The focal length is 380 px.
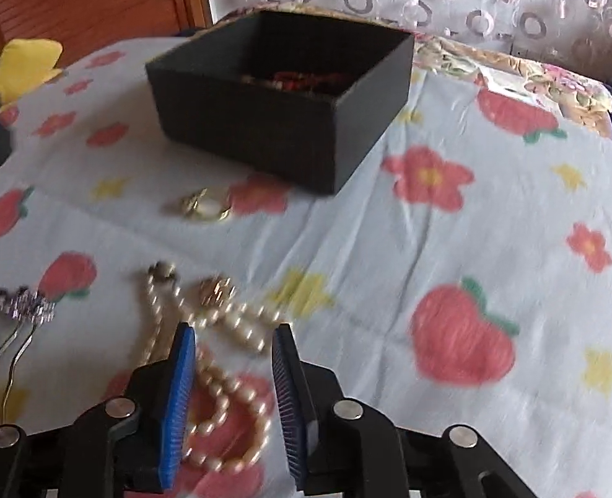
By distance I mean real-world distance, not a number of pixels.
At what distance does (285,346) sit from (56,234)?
0.522 ft

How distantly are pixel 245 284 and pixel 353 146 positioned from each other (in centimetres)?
8.9

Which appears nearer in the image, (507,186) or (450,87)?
(507,186)

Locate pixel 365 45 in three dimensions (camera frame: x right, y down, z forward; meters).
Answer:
(0.048, -0.142, 0.242)

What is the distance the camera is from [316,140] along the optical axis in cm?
17.4

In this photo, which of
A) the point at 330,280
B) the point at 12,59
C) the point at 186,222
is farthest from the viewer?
the point at 12,59

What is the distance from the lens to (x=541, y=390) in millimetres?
128

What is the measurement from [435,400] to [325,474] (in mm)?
75

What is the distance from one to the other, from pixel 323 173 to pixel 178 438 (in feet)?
0.47

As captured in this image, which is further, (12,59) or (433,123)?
(12,59)

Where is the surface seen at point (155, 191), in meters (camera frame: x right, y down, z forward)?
(-0.085, -0.033, 0.204)

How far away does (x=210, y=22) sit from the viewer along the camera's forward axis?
2.03 metres

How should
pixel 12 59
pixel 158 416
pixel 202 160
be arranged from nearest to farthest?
1. pixel 158 416
2. pixel 202 160
3. pixel 12 59

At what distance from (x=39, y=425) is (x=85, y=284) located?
0.238 ft

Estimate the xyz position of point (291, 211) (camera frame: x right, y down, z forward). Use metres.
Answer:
(-0.007, -0.019, 0.192)

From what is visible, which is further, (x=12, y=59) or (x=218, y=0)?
(x=218, y=0)

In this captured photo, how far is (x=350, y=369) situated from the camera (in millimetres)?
138

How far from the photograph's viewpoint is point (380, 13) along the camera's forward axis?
5.647ft

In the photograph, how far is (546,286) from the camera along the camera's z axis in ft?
0.53

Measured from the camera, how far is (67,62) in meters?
0.77

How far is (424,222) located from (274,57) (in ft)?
0.62

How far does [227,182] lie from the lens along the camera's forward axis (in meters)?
0.21

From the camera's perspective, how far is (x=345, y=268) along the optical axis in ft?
0.55
